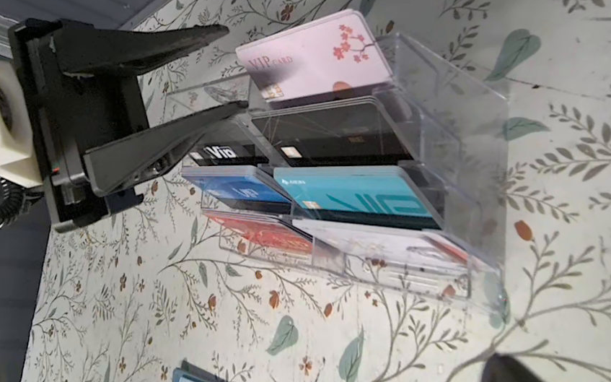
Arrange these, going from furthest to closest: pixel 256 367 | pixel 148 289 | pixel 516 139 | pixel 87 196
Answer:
1. pixel 148 289
2. pixel 256 367
3. pixel 516 139
4. pixel 87 196

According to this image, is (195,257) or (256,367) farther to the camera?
(195,257)

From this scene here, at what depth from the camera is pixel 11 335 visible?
29.67 inches

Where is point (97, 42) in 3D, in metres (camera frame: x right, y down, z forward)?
(-0.100, -0.066, 0.214)

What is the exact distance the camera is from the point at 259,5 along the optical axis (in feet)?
1.458

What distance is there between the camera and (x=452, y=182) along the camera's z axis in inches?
9.17

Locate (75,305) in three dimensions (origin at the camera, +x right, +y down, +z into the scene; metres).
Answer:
(-0.300, 0.136, 0.625)

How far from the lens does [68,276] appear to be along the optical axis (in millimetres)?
658

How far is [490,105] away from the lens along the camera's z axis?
26.3cm

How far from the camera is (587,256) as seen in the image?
237 millimetres

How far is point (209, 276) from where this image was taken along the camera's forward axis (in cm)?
43.1

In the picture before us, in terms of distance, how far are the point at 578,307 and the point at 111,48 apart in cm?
23.6

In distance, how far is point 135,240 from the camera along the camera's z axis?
0.541 m

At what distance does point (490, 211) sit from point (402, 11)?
141mm

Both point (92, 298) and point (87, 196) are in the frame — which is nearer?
point (87, 196)

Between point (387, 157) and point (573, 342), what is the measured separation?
10.7 cm

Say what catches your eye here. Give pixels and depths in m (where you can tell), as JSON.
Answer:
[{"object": "pale pink VIP card", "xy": [316, 53], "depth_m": 0.224}, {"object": "clear acrylic rack", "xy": [469, 102]}]

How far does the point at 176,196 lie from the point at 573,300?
35.8 cm
